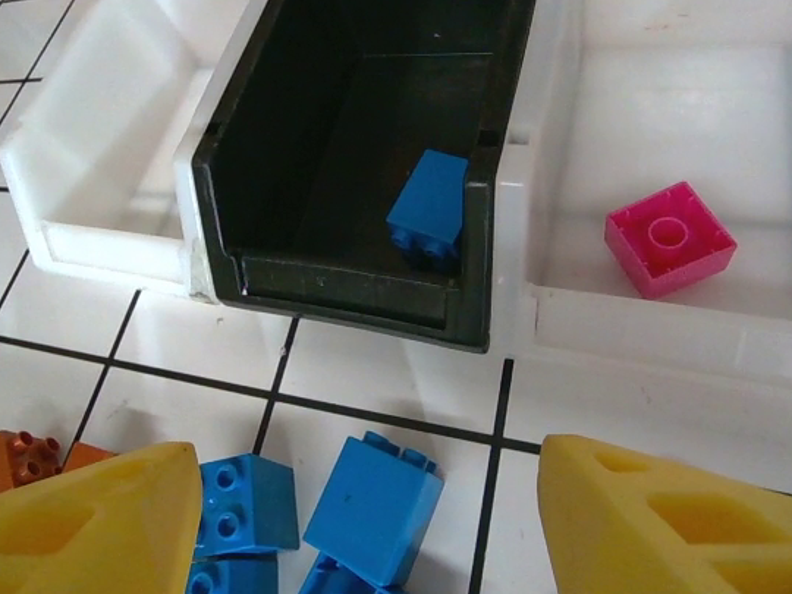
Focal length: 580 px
Input: how much further forward from the gripper tips to the black container near [380, 59]
Output: 10.8 inches
Input: My fingers need to get to the blue lego near [251, 515]. Left or right, up or down, forward or back, by how much each?
Output: Left by 1.5 inches / down by 3.8 inches / forward by 2.7 inches
Input: What lateral correction lines the TCP up with the black container near [380, 59]?
Output: Right by 0.5 inches
Input: Measure how far the pink lego near [668, 242] is from the gripper's fingertips.
Output: 6.8 inches
